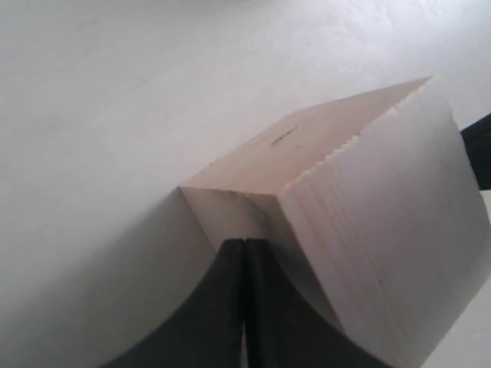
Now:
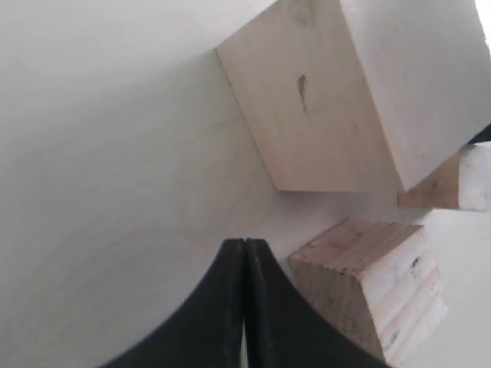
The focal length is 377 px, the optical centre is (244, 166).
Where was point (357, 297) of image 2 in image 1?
out of view
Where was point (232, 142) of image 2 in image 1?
[151, 245]
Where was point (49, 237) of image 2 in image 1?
out of view
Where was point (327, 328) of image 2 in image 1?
on the gripper
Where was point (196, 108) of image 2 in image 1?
[95, 222]
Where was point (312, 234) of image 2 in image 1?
hidden
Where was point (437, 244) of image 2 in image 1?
hidden
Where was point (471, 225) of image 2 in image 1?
hidden
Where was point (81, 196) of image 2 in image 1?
out of view
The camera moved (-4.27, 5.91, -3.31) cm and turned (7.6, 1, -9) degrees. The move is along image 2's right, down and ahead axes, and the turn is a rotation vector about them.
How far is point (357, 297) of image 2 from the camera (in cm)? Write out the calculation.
In image 1: out of view, so can't triangulate
Estimated depth ≈ 16.4 cm
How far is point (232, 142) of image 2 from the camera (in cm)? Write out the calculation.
In image 1: (151, 245)
Lens distortion: small
Without the rotation = (151, 245) rotated by (-7.6, -1, 9) degrees = (125, 282)
Disparity in y = 282 − 142 = 140 px
Pixels from centre = 282 − 166 = 116 px
Depth = (focal length × move down − pixels from centre × move ahead) ÷ disparity = (377 × 5.91 − 116 × (-3.31)) ÷ 140 = (2228.07 − (-383.96)) ÷ 140 = 2612.03 ÷ 140 = 18.7 cm
